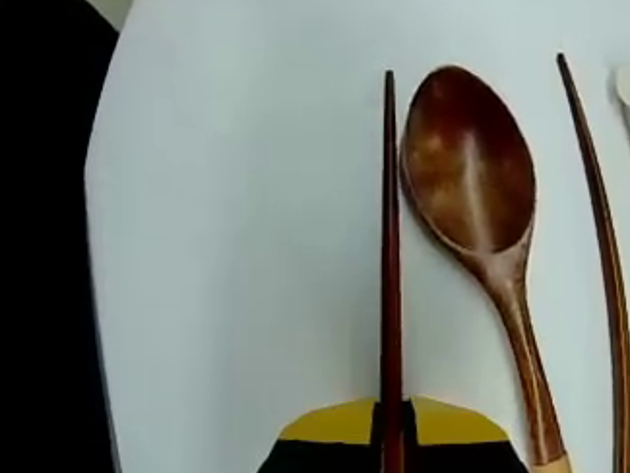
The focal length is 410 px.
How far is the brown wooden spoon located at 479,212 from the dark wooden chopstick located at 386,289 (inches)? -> Straight line: 1.5 in.
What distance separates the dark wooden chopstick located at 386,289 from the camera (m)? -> Depth: 0.125 m.
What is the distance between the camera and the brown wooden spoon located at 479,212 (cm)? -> The camera is 11.5 cm from the brown wooden spoon located at 479,212.
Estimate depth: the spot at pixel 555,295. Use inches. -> Close to 4.5 in.
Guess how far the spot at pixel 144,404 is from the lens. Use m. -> Maybe 0.138 m.
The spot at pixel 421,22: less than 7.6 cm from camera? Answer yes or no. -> No
